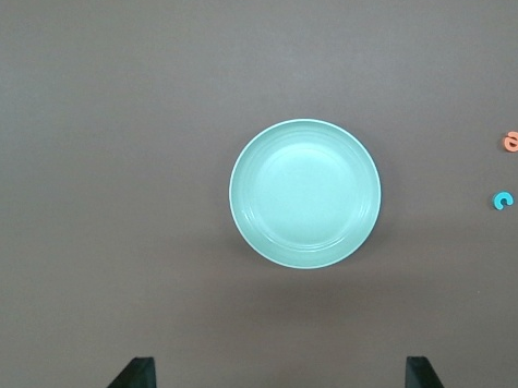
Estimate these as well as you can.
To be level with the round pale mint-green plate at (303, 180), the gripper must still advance 41.3 cm.
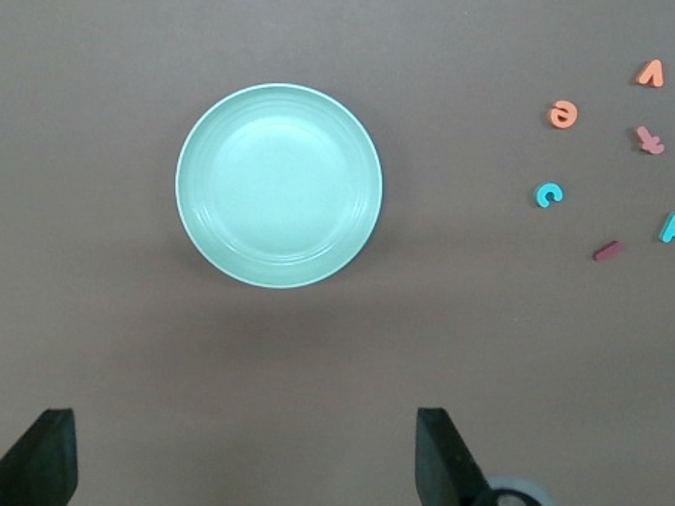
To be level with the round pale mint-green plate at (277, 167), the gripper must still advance 41.3 cm.
